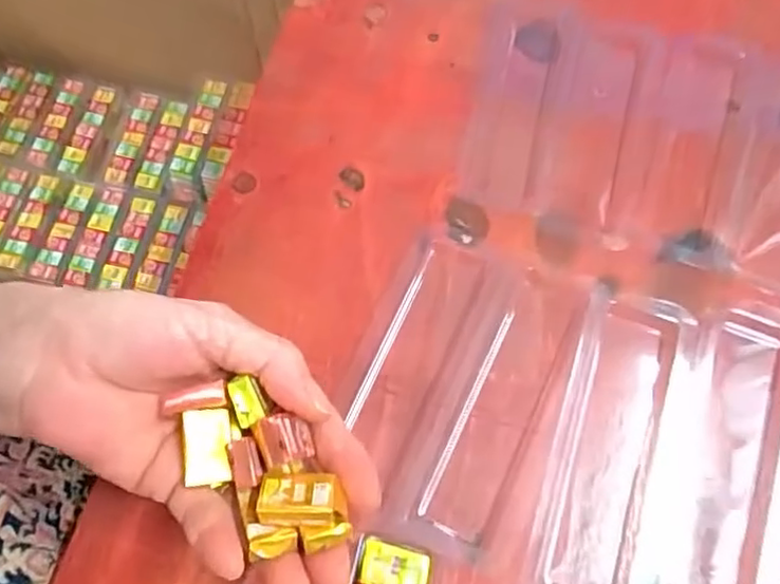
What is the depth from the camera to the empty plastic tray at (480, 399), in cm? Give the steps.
Edge pixels: (505, 260), (384, 536)
True size parallel to the image plane ≈ 13.4 cm
Apparent size = sqrt((505 - 384)^2 + (536 - 260)^2) = 301 px
Focal length ≈ 650 px
Distance = focal length * true size / apparent size = 650 * 13.4 / 301 = 28.9 cm
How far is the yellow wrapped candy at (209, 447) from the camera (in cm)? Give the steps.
Edge pixels: (205, 409), (209, 487)
True size parallel to the image plane ≈ 2.8 cm
Apparent size = sqrt((209 - 205)^2 + (487 - 409)^2) = 78 px
Distance = focal length * true size / apparent size = 650 * 2.8 / 78 = 23.3 cm
